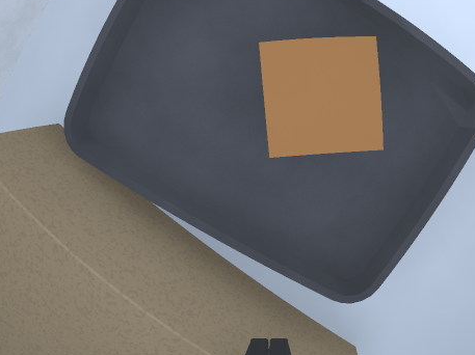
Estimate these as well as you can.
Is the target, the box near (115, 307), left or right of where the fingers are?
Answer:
Left
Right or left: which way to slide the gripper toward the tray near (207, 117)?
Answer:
Left
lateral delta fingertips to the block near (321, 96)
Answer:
Right 2.0 centimetres
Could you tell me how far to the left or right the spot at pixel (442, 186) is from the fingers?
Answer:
Right 8.9 centimetres
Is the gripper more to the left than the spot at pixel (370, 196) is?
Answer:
Yes
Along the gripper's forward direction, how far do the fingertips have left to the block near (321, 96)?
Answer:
2.1 centimetres
